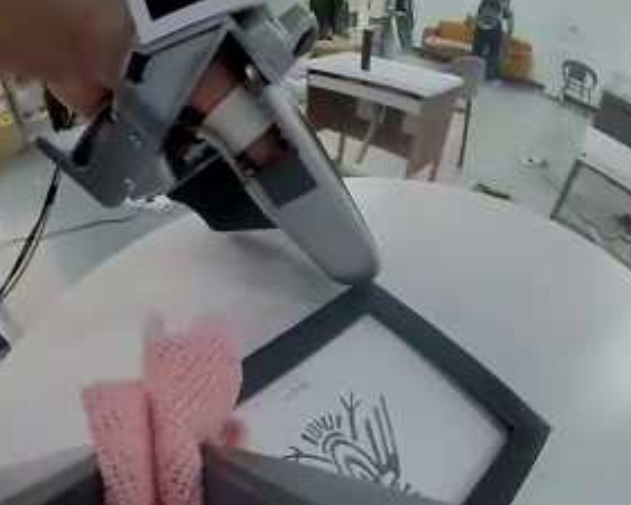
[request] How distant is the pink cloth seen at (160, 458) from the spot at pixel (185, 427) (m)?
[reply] 0.010 meters
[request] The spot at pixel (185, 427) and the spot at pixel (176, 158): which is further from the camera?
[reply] the spot at pixel (176, 158)
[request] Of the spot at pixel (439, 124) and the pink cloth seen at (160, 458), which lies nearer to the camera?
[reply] the pink cloth seen at (160, 458)
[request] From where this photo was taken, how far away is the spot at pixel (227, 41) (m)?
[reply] 0.109 meters
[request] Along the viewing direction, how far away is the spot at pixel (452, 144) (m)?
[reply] 3.048 meters
